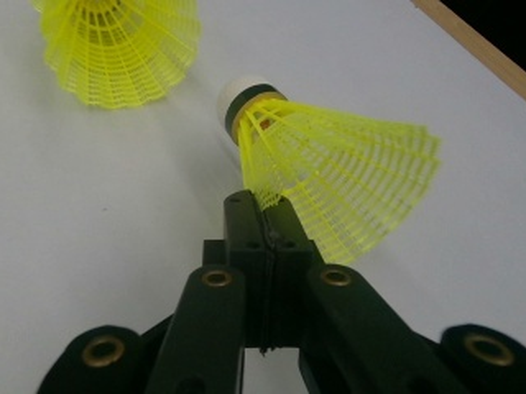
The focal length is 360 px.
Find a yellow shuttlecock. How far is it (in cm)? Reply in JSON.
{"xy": [120, 53], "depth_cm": 17.7}
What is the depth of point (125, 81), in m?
0.174
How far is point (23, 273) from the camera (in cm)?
12.4
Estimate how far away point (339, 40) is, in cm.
25.0
